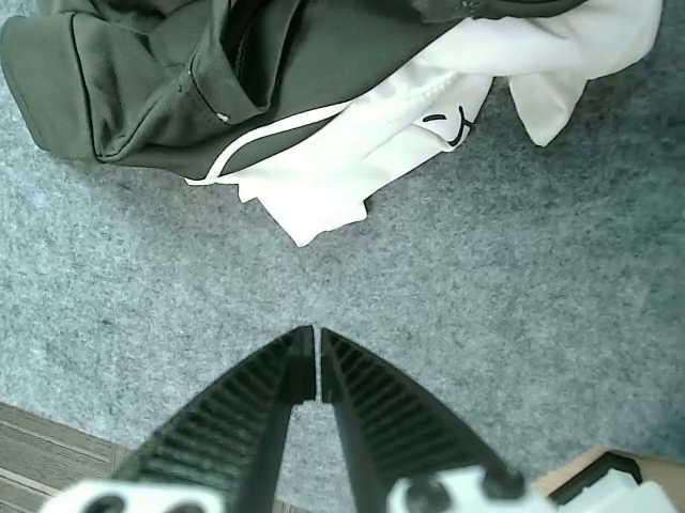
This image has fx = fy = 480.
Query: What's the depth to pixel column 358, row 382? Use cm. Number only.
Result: 11.2
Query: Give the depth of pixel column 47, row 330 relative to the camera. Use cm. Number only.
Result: 29.5
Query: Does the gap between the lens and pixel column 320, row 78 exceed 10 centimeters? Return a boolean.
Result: True
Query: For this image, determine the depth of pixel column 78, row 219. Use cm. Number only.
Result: 27.6
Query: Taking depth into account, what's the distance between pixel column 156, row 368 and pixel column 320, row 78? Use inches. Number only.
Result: 7.6
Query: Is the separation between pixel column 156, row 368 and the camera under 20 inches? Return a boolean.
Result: True
